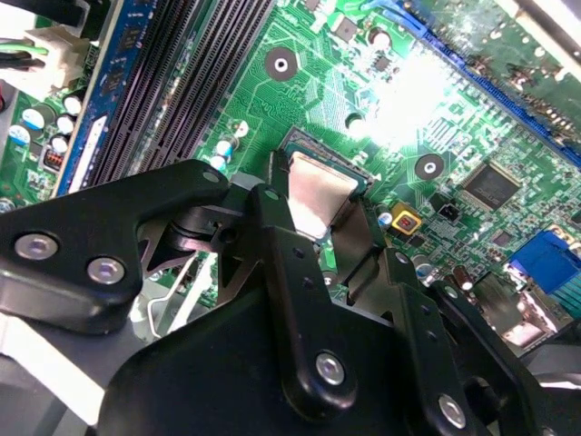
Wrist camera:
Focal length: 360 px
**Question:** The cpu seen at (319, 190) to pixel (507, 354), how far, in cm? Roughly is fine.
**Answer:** 9

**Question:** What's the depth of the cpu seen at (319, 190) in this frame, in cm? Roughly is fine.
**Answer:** 15

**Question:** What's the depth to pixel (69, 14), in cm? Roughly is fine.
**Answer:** 10

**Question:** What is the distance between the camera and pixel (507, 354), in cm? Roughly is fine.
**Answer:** 10

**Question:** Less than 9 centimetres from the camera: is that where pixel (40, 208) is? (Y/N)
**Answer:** Y

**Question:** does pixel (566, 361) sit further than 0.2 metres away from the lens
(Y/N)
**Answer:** N

